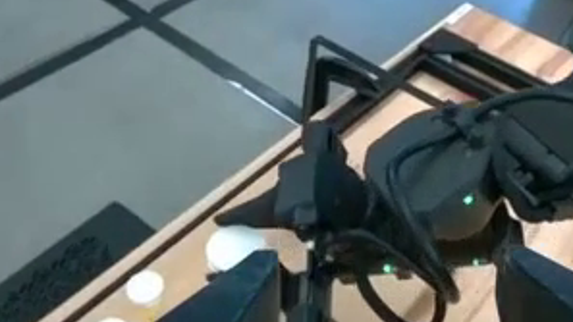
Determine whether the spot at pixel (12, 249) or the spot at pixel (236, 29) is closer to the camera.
The spot at pixel (12, 249)
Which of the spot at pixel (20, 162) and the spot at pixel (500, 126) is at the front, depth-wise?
The spot at pixel (500, 126)
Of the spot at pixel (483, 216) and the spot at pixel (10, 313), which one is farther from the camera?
The spot at pixel (10, 313)
